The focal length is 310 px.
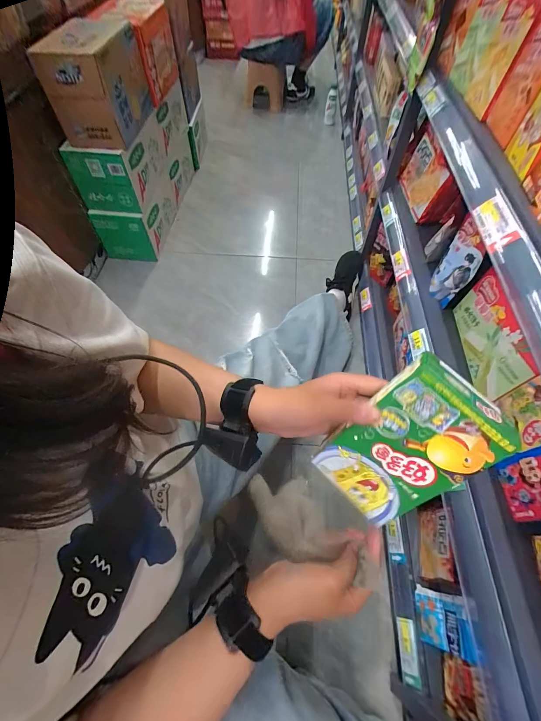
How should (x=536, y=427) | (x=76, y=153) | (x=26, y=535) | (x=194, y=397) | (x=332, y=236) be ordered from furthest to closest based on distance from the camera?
(x=332, y=236) > (x=76, y=153) > (x=536, y=427) > (x=194, y=397) > (x=26, y=535)

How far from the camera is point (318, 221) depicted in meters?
1.50

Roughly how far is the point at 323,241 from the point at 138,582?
139.1cm

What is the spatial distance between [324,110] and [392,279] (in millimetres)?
1479

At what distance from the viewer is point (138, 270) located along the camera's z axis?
129.6cm

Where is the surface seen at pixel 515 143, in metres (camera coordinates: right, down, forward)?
(0.366, -0.324, 0.465)

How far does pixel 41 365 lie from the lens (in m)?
0.23

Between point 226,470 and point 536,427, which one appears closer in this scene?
point 536,427

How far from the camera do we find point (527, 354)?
1.524 ft

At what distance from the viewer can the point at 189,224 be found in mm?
1486

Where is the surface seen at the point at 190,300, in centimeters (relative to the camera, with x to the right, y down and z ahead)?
(-31.9, -24.2, 124.8)

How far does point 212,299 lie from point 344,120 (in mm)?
1383

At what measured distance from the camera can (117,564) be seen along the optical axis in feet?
0.88

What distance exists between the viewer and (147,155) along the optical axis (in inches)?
48.64

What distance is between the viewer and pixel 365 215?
1.20 meters

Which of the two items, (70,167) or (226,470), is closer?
(226,470)

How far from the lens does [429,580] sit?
2.098 ft

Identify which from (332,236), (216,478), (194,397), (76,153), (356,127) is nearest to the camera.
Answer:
(194,397)

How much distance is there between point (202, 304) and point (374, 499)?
1.08 m

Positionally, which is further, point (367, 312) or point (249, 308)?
point (249, 308)

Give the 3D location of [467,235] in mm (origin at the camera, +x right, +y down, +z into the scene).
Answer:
(389, -247, 617)

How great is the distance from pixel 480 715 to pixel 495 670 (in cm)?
13.0

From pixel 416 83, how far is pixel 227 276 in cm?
85.1
